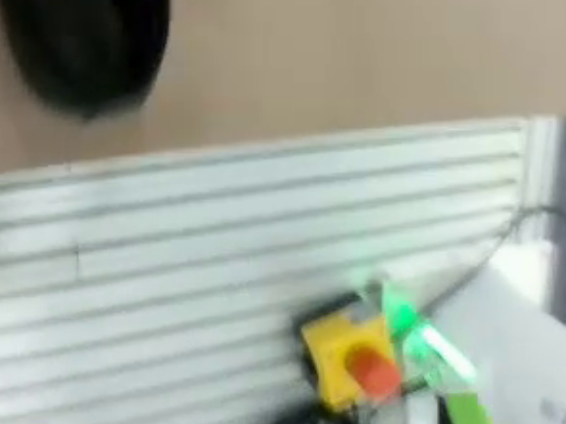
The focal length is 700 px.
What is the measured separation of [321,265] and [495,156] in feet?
0.746

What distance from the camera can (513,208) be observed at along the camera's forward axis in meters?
0.753

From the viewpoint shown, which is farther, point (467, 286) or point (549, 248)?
point (549, 248)

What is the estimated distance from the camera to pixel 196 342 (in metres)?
0.630

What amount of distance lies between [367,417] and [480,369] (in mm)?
137

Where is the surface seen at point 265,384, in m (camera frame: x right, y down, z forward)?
(-0.016, 0.172, 0.683)

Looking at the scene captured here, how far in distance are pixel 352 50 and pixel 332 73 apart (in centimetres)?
2.0

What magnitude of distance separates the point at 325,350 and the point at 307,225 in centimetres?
11.5

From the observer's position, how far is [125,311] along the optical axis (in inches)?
23.20

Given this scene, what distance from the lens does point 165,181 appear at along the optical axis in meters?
0.566

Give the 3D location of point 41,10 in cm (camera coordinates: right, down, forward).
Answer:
(-10.9, -9.3, 29.6)

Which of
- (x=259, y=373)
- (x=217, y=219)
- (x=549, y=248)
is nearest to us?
(x=217, y=219)

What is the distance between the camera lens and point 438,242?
71.8 cm

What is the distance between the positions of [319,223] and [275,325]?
0.107 meters

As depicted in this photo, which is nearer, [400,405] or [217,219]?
[217,219]

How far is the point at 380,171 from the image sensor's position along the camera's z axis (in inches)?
25.88

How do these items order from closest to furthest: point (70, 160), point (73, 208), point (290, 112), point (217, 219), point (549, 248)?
1. point (70, 160)
2. point (290, 112)
3. point (73, 208)
4. point (217, 219)
5. point (549, 248)

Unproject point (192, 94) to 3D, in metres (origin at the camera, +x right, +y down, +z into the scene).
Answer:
(-0.053, -0.070, 0.408)

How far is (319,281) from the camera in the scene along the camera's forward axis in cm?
66.7

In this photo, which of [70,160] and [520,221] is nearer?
[70,160]

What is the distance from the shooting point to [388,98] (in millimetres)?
471

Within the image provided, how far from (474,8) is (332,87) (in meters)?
0.129

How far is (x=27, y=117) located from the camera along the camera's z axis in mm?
367
